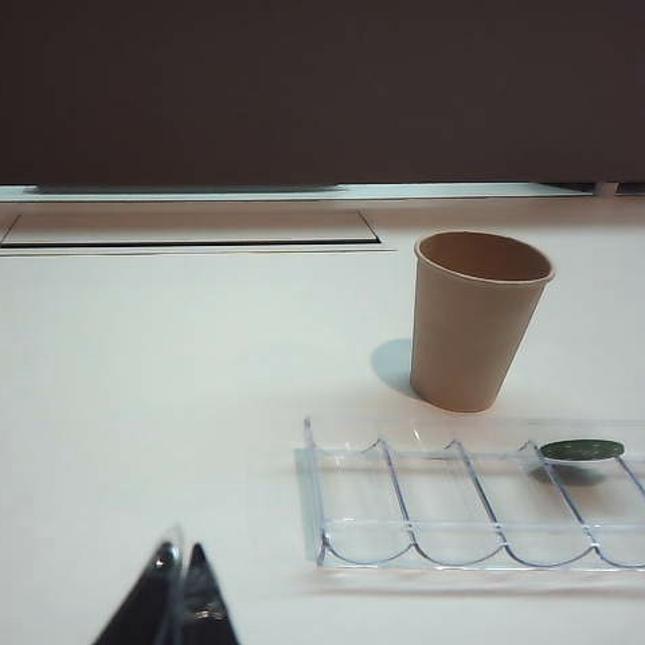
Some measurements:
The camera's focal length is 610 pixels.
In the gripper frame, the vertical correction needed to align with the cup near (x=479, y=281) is 5.8 cm down.
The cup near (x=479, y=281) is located 27.4 cm from the end effector's fingertips.
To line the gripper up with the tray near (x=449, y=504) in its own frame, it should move 11.3 cm right and 14.8 cm down.
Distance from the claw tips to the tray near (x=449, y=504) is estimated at 24.6 cm.
